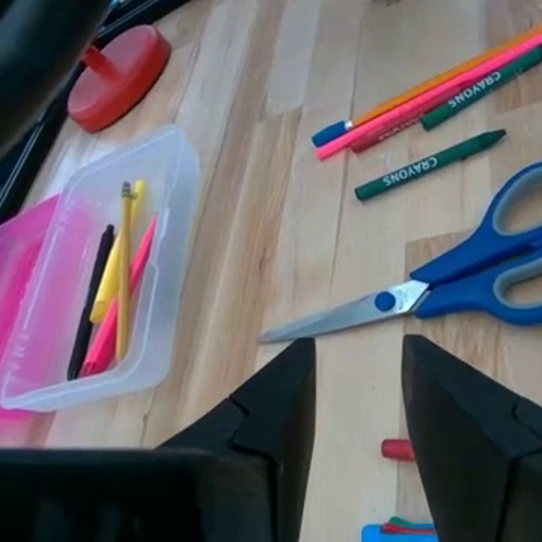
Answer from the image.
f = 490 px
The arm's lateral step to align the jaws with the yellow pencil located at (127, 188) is 6.9 inches to the left.
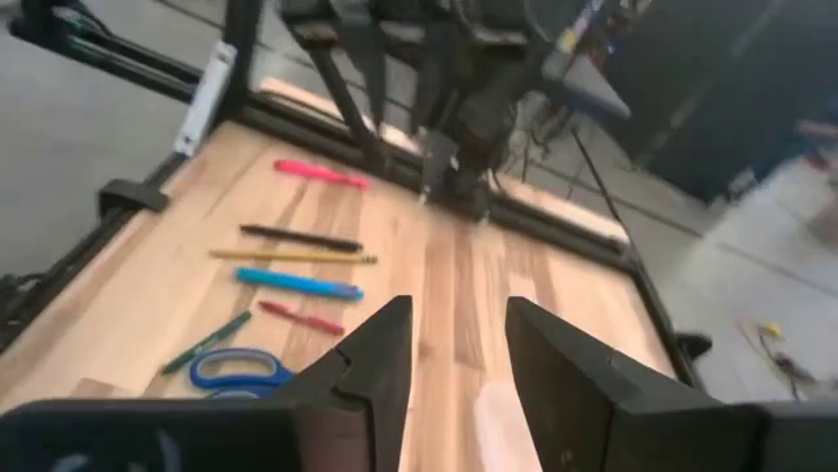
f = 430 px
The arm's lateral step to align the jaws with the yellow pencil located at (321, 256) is 5.0 inches to the left.
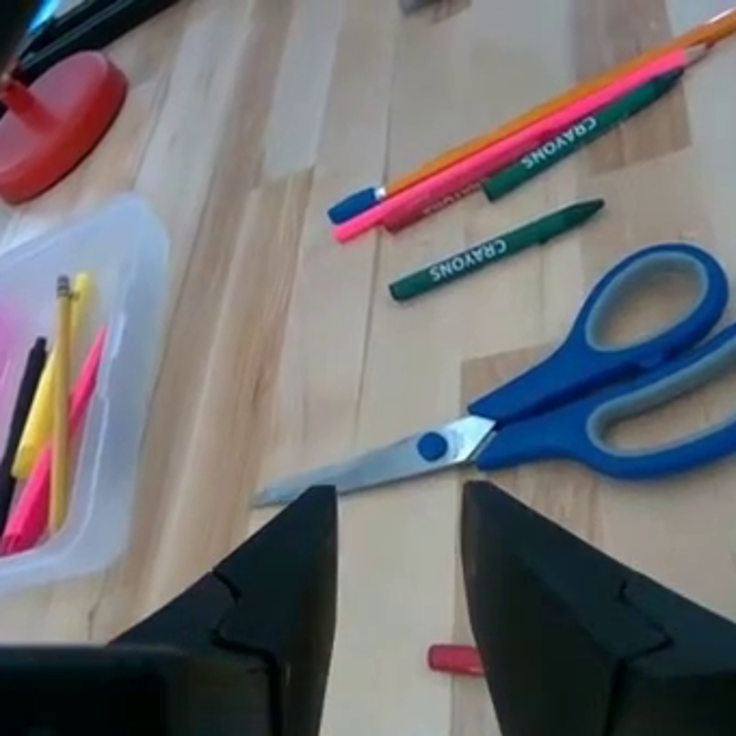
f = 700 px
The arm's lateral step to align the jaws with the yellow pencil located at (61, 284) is 6.9 inches to the left.
